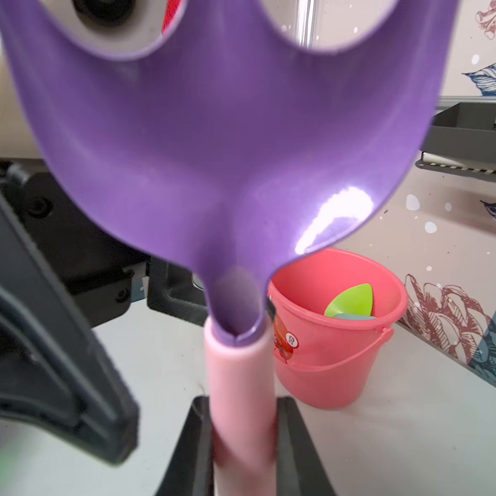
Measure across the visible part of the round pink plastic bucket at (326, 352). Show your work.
Real size ~ 24.7 cm
Opposite edges: (287, 390), (359, 255)
Apparent size = sqrt((359 - 287)**2 + (390 - 255)**2) = 153 px
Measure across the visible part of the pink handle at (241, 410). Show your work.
Real size ~ 1.8 cm
Opposite edges: (210, 412), (275, 409)
Apparent size = sqrt((275 - 210)**2 + (412 - 409)**2) = 65 px
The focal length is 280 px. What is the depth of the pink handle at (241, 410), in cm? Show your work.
Depth = focal length * real size / apparent size = 280 * 1.8 / 65 = 7.8 cm
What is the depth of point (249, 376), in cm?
6.8
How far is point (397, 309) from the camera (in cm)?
37.3
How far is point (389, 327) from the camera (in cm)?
35.5
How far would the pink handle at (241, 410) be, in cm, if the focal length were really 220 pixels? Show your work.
Depth = focal length * real size / apparent size = 220 * 1.8 / 65 = 6.1 cm
